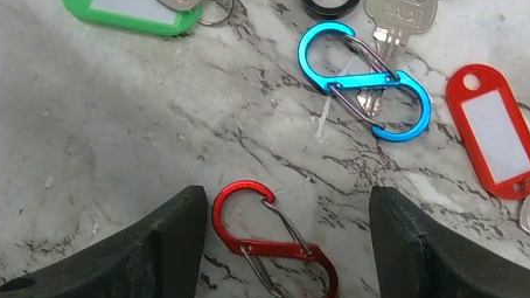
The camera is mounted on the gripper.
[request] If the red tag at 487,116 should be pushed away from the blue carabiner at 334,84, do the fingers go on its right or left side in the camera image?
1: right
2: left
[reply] 2
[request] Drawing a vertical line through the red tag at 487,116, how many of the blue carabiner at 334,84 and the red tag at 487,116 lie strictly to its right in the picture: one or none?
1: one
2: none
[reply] 2
